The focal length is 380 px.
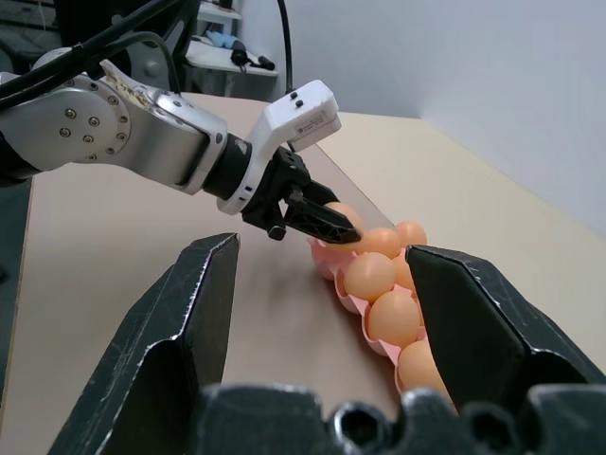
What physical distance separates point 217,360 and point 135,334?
19mm

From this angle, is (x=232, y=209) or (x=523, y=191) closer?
(x=232, y=209)

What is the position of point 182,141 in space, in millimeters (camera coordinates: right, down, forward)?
(-75, -55, 239)

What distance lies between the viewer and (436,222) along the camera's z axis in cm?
49.6

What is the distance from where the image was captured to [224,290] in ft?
0.27

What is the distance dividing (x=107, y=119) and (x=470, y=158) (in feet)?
2.34

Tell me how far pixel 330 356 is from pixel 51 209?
282mm

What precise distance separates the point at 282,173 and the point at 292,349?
0.13m

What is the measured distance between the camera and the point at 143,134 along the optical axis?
0.23 metres

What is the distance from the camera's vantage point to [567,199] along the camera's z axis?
2.077 ft

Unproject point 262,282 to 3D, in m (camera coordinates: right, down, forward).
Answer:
(-0.032, 0.049, 0.332)

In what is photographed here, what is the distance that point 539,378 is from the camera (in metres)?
0.06

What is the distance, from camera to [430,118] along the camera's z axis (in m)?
0.85

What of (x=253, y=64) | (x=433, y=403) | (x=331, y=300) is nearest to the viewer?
(x=433, y=403)

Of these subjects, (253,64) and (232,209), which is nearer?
(232,209)

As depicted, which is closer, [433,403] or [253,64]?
[433,403]

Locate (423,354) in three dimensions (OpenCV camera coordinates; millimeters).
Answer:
(83, 85, 247)

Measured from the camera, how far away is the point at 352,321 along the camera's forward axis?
31.9 centimetres

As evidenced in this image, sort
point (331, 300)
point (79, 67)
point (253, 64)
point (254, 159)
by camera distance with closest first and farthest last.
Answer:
point (79, 67) < point (254, 159) < point (331, 300) < point (253, 64)

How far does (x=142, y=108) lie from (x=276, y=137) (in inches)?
3.33

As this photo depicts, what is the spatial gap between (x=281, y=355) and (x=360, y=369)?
61 mm

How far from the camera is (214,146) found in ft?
0.81

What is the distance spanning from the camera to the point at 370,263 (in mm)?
307
